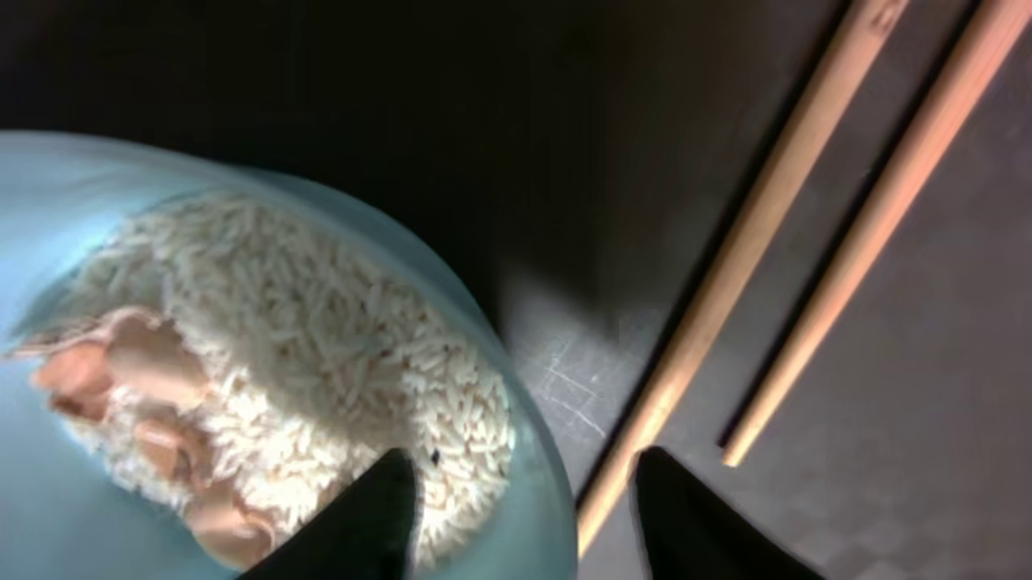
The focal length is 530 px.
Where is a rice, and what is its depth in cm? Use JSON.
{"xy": [349, 379], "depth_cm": 10.0}
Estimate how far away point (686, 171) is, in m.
0.10
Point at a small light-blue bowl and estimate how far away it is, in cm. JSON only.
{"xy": [84, 532], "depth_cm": 11.1}
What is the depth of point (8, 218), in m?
0.09
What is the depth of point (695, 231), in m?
0.11
